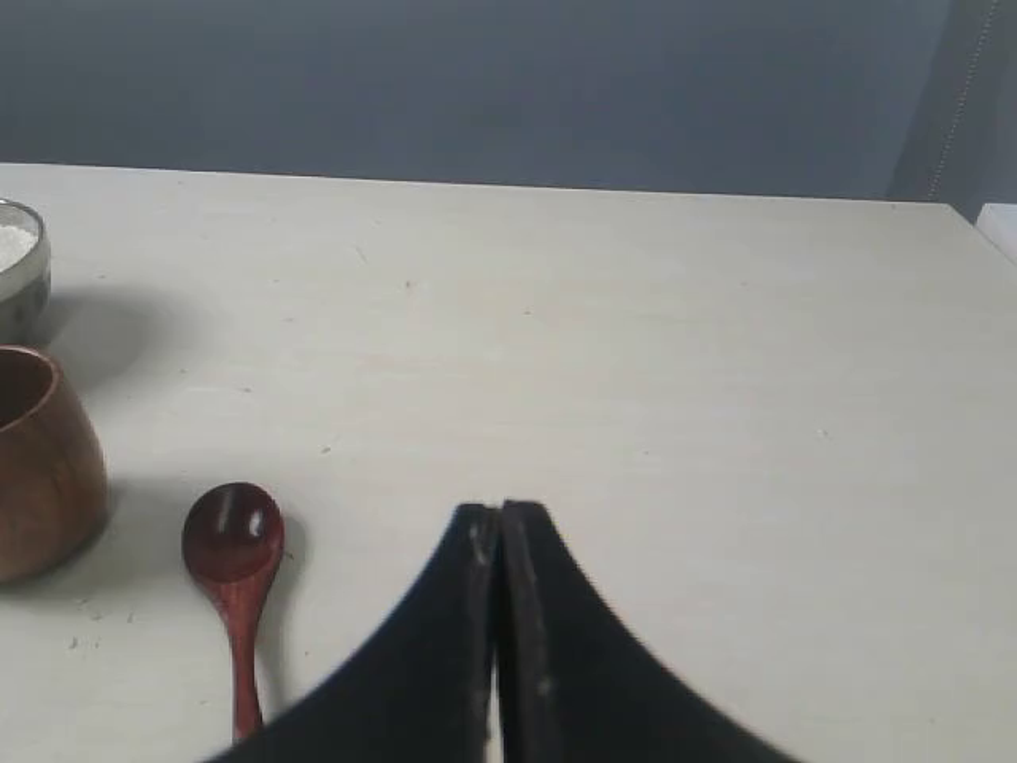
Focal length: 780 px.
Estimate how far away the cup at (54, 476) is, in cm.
31.7
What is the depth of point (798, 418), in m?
0.428
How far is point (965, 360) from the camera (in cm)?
48.1
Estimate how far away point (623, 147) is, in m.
0.913
